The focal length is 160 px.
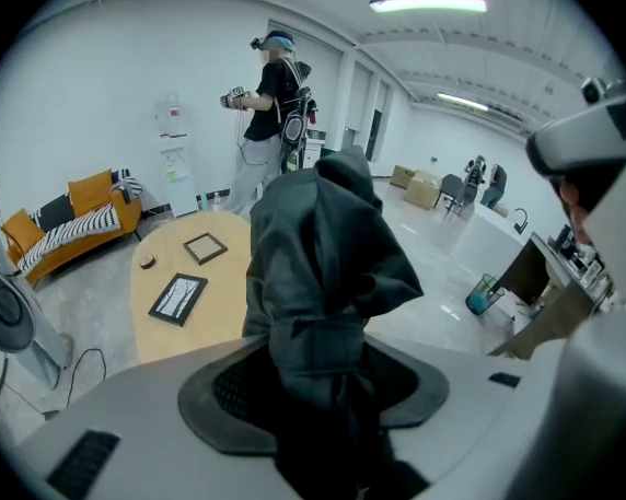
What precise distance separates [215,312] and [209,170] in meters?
2.041

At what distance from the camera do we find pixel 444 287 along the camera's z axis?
1.134 m

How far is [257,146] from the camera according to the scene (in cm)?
101.0

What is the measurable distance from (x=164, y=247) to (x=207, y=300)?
34.5 centimetres

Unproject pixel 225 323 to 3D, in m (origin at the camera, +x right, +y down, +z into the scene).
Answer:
(-0.205, 0.171, 0.340)

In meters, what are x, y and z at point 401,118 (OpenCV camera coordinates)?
(2.416, -3.669, 3.558)

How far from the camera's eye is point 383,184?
12.453 feet

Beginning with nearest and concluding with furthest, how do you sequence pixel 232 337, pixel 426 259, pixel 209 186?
pixel 232 337 → pixel 426 259 → pixel 209 186

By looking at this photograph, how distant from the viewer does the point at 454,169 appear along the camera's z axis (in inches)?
141.35

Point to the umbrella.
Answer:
(323, 266)

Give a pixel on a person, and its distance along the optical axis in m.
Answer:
(267, 124), 0.928 m

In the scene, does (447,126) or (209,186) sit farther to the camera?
(447,126)

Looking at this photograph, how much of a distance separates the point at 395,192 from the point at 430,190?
838 mm

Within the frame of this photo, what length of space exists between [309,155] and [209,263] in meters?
2.080

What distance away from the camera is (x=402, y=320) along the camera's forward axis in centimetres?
87.3

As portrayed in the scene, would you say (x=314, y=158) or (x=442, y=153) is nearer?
(x=314, y=158)

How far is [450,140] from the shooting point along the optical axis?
335.5cm

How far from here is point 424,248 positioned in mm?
1574

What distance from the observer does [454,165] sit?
3.555 m
